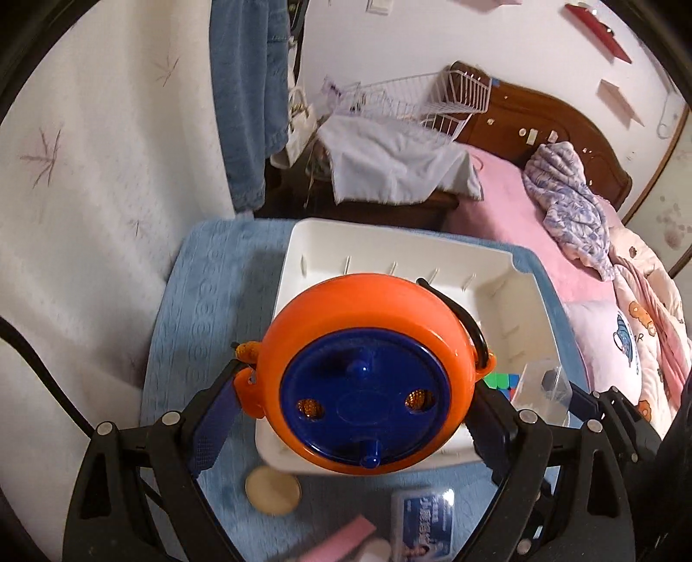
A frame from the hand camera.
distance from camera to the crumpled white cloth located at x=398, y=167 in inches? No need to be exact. Looks like 29 in.
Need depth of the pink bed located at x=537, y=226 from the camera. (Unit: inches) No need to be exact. It's 29 in away.
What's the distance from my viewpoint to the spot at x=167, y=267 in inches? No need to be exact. About 14 in.
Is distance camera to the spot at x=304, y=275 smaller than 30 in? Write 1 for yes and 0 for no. 1
